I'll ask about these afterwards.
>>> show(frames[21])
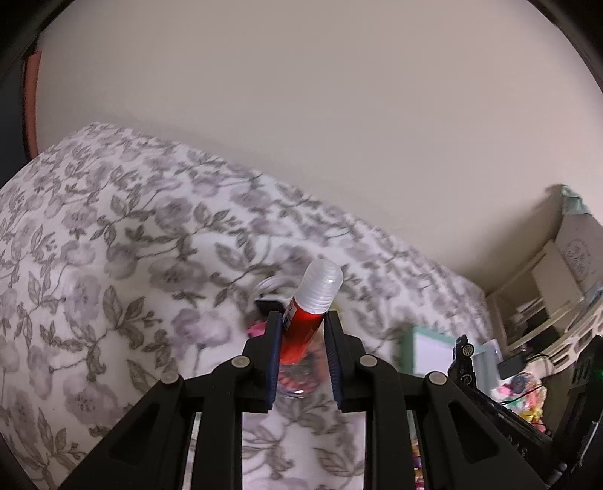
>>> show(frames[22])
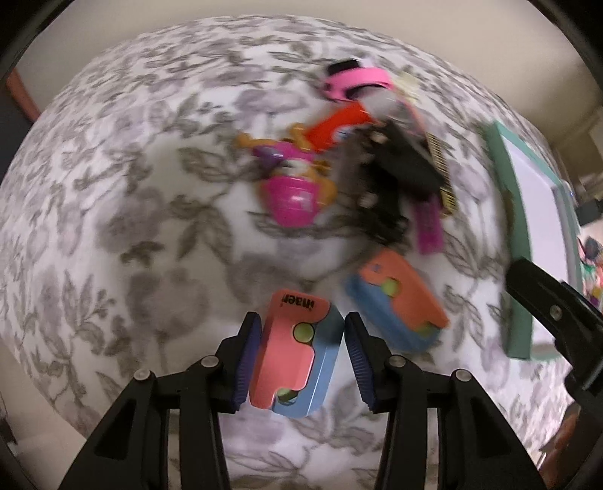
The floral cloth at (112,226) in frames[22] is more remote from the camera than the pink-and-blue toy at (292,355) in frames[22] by 3.3cm.
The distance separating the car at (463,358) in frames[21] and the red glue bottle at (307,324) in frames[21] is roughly 14.6cm.
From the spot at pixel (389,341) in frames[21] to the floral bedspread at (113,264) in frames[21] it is 38.9cm.
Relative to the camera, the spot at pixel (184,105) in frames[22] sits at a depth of 17.0cm.
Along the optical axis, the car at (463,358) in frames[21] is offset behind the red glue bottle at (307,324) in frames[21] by 3.3cm.
